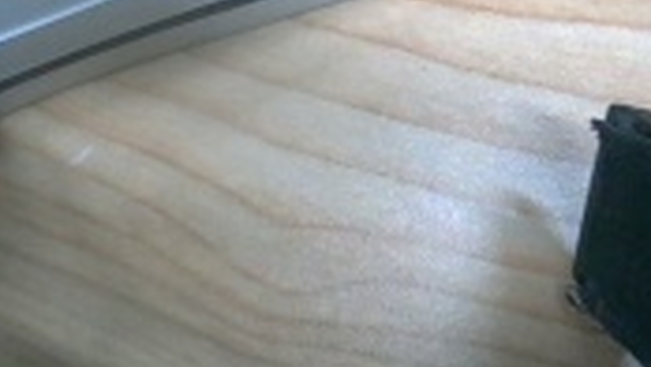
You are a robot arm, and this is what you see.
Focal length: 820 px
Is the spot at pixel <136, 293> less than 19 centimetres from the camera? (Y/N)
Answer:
Y
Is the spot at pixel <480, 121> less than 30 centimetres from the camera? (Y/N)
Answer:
Y
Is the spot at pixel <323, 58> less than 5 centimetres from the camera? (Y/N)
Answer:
N
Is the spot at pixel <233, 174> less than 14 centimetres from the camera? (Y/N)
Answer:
Y
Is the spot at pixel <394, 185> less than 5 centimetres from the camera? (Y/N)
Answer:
N
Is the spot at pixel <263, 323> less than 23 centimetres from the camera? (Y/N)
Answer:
Y
